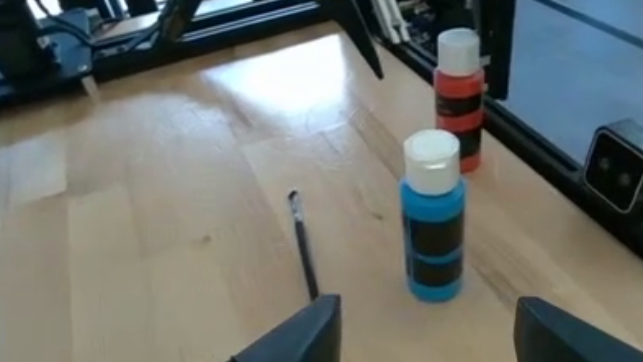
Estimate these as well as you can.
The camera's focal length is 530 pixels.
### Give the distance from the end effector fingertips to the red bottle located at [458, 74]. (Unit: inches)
10.6 inches

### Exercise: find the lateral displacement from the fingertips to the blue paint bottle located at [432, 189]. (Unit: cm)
right by 1.6 centimetres

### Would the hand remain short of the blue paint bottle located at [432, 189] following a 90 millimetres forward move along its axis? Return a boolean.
true

